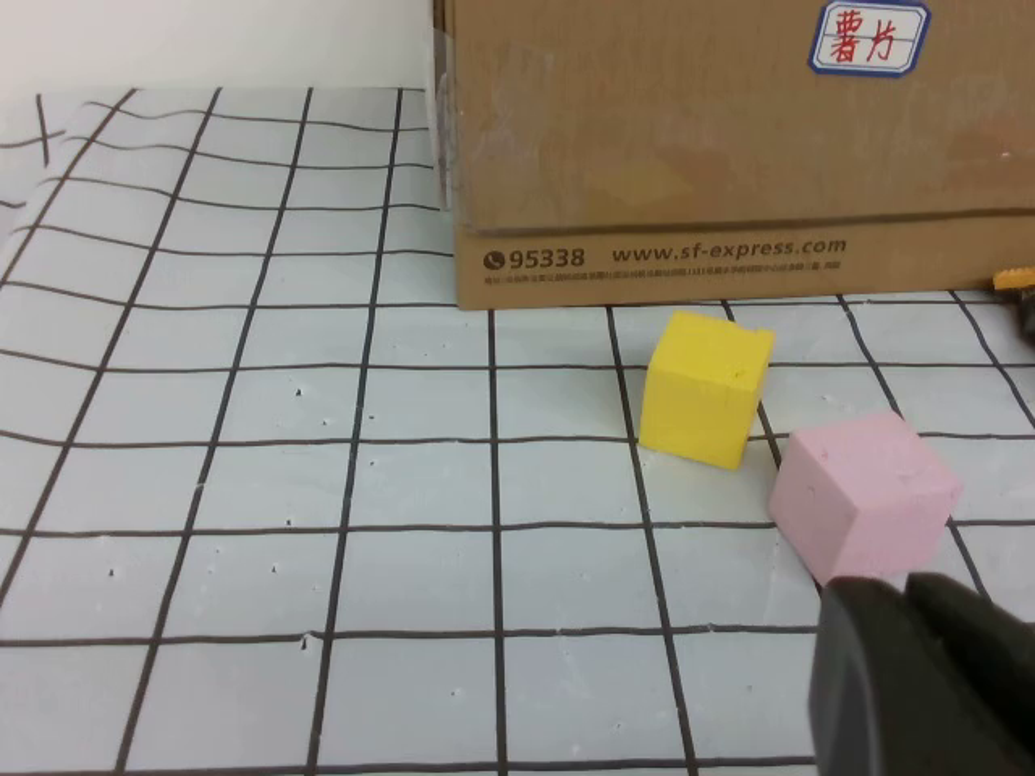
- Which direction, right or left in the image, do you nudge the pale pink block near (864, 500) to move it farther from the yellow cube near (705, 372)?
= right
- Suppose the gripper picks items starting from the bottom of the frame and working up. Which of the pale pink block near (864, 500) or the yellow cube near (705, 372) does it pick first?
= the pale pink block
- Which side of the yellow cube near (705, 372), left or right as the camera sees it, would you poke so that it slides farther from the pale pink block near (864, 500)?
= right
